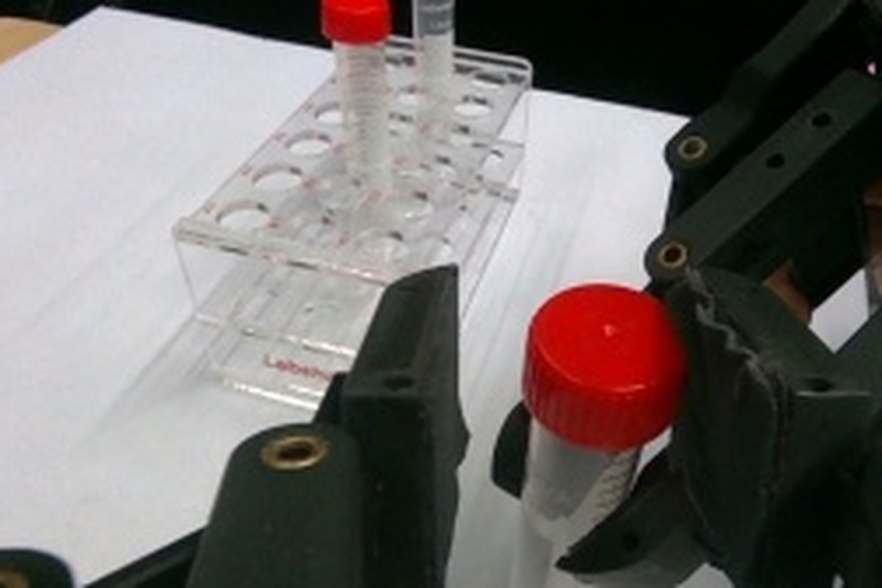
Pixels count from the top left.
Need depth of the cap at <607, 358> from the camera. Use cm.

9.6

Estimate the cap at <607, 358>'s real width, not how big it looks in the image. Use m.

0.020

